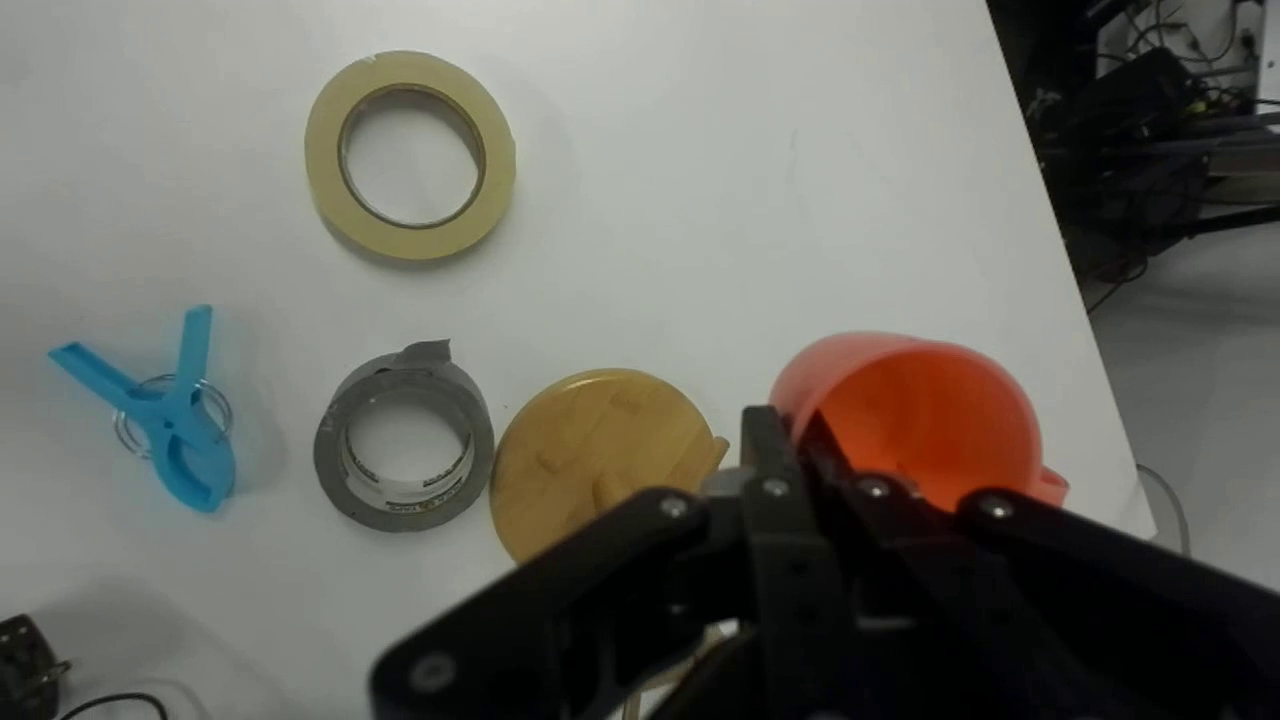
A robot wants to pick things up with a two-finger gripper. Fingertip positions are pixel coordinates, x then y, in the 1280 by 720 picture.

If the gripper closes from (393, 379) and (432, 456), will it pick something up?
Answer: No

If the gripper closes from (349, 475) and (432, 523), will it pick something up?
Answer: No

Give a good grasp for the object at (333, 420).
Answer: [[302, 431], [368, 433]]

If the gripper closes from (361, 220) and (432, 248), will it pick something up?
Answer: No

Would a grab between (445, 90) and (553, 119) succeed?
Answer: No

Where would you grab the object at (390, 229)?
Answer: [[295, 189], [371, 169]]

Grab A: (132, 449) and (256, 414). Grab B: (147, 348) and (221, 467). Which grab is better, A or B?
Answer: A

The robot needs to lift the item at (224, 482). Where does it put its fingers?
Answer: [[127, 431], [245, 395]]

